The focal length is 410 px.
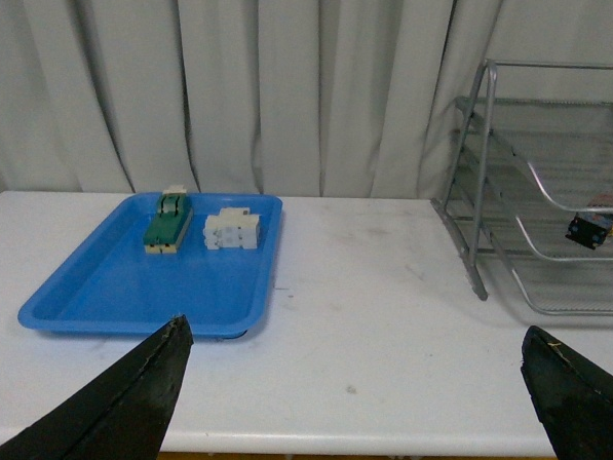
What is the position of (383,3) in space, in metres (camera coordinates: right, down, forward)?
(0.108, -0.317, 0.573)

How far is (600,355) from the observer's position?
17.16 inches

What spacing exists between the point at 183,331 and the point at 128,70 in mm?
640

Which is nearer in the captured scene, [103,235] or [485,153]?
[485,153]

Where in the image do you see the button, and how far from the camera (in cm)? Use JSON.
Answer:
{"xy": [596, 227], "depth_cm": 45.6}

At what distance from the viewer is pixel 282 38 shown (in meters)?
0.593

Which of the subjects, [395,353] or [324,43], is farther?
[324,43]

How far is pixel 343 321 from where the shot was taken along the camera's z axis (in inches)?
18.70

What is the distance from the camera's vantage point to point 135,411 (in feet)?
0.247

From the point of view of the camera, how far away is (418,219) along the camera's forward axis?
2.269 feet

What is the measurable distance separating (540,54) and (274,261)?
1.618 ft

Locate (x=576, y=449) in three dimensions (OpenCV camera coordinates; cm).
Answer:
(5.4, 4.4, 8.0)

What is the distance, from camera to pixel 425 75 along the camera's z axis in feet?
2.024

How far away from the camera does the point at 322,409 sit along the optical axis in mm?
375

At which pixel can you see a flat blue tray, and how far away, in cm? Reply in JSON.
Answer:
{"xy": [119, 293], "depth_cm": 51.8}

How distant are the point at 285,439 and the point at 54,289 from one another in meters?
0.328

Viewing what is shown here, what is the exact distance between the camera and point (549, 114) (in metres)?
0.641

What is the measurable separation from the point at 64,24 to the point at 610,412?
28.92 inches

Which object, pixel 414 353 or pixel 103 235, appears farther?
pixel 103 235

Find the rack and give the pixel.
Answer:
[477, 138]

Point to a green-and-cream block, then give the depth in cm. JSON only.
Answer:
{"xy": [167, 223], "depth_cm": 61.3}
